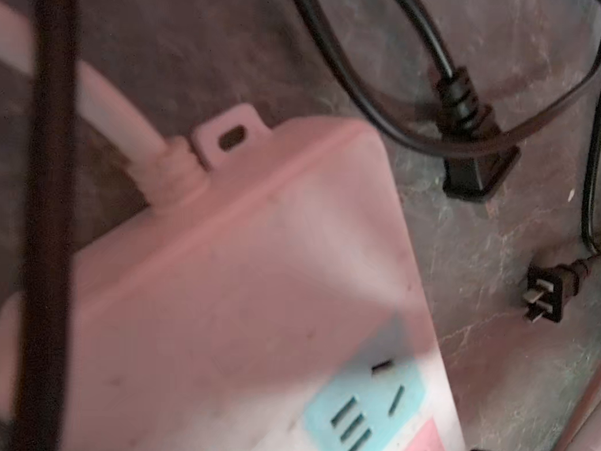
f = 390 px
will need to grip the black plug at (554, 284), how wide is it
A. 0.015 m
B. 0.032 m
B. 0.032 m
What's the camera depth reading for the black plug at (554, 284)?
A. 0.602 m
B. 0.347 m
C. 0.200 m
C. 0.200 m
